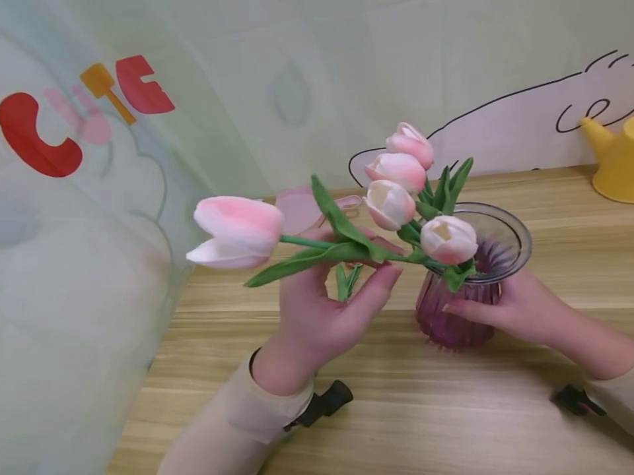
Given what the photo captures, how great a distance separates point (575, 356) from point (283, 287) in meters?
0.30

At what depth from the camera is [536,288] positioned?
321 mm

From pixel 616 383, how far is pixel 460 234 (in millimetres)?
268

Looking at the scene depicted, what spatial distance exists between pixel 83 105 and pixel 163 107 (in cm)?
13.9

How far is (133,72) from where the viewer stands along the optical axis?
1.697 feet

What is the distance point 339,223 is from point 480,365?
35.2 cm

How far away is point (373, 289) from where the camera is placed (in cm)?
23.1

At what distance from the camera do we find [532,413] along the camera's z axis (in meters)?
0.37

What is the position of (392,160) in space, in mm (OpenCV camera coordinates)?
(55, -63, 236)

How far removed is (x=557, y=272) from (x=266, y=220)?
492 millimetres

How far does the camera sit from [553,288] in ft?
1.49

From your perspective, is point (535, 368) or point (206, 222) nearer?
point (206, 222)

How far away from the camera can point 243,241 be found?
0.515 feet

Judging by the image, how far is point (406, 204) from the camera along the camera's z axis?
226mm

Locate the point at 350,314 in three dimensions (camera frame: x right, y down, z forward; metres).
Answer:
(0.024, 0.062, 0.234)

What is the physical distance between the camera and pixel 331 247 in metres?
0.19

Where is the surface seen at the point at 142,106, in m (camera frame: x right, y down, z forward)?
(-0.295, -0.246, 0.554)

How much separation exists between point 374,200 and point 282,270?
0.10 m

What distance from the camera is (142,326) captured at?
0.51 meters
